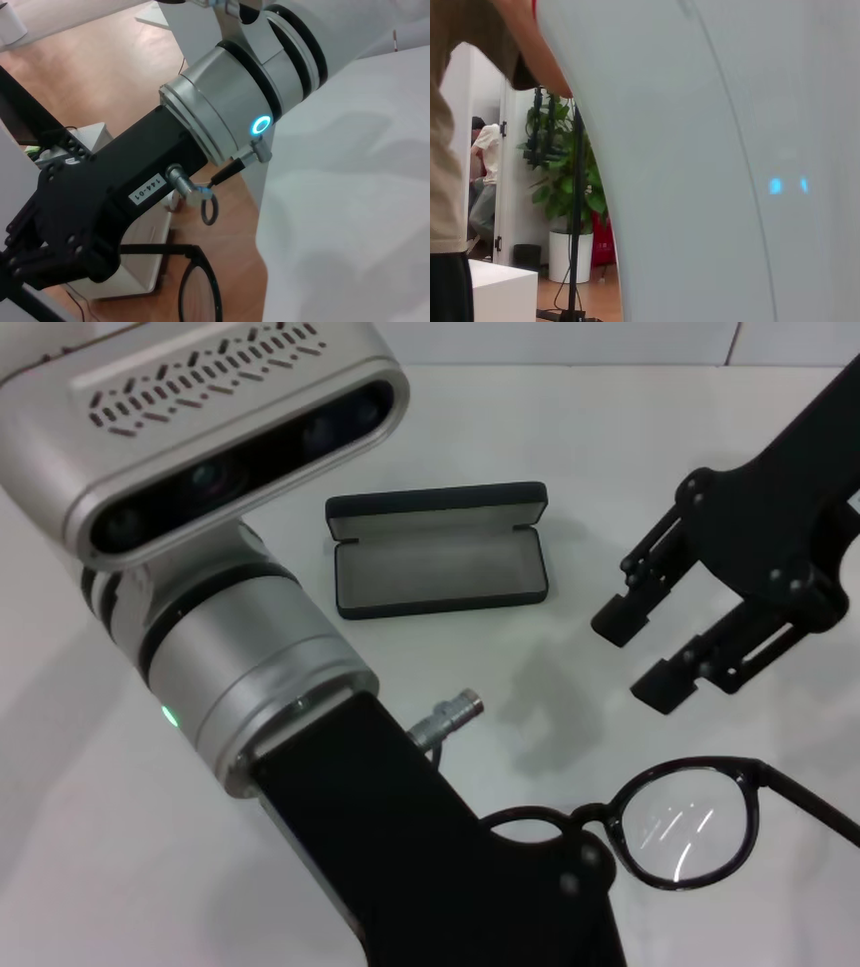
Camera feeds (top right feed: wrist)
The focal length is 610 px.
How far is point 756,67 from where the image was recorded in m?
0.220

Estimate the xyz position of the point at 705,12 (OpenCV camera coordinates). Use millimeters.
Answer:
(23, -56, 232)

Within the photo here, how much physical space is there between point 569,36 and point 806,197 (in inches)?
5.46

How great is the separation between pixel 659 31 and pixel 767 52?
51 mm

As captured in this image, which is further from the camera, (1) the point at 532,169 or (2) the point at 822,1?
(1) the point at 532,169

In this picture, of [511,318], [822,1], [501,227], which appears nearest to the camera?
[822,1]

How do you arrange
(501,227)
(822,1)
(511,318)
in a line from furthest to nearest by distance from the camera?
1. (501,227)
2. (511,318)
3. (822,1)

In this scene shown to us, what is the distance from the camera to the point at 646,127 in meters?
0.257

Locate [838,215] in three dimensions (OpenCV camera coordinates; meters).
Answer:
(0.063, 0.018, 0.202)

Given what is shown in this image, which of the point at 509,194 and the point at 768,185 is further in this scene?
the point at 509,194

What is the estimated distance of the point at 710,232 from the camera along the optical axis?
0.778 feet

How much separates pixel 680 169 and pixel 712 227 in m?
0.027

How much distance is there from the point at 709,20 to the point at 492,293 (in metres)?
1.951

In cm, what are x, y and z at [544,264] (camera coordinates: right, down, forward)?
(-71.5, 73.8, 426.4)

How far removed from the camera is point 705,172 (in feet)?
0.780

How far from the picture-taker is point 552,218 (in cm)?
425.4

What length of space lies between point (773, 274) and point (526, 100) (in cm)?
411.2

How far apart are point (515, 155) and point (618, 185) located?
3.993 metres

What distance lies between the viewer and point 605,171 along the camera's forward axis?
281mm

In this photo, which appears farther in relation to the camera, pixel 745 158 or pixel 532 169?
pixel 532 169

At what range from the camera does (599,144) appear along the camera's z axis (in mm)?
283

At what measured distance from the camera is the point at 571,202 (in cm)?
416.9

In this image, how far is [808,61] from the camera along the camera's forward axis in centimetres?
20.7
